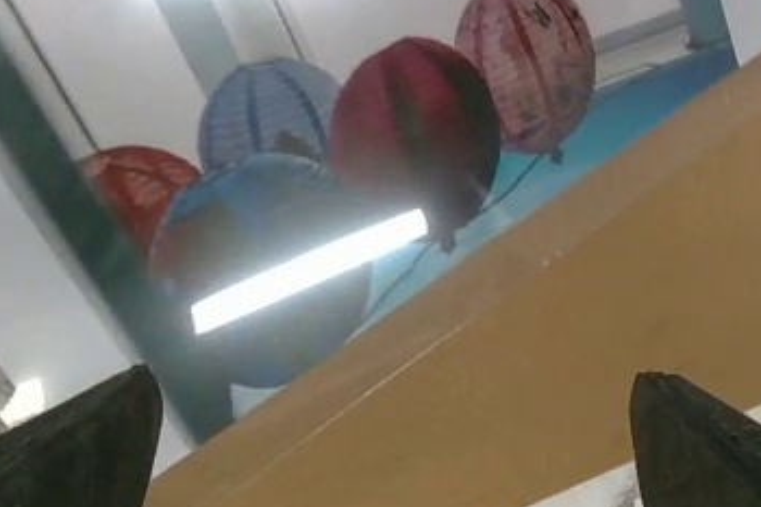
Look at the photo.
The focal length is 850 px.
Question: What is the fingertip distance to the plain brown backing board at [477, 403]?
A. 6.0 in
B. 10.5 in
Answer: A

